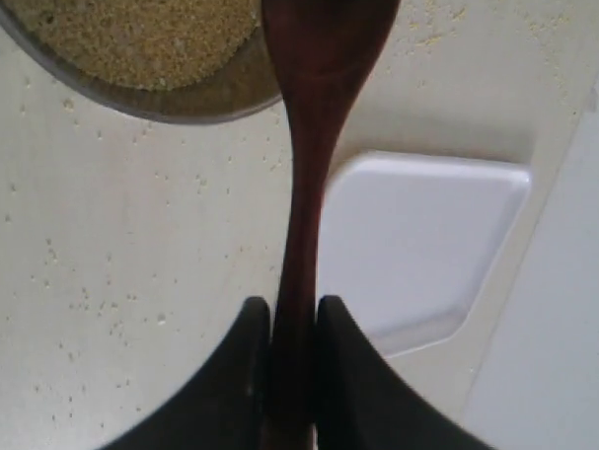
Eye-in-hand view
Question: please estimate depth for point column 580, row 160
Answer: About 50.5 centimeters.

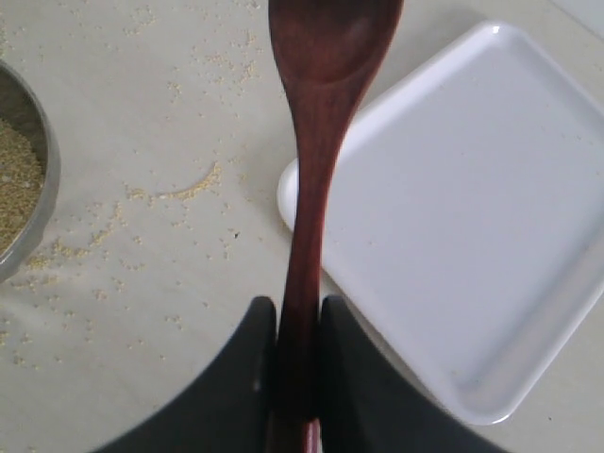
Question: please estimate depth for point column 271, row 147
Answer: About 31.1 centimeters.

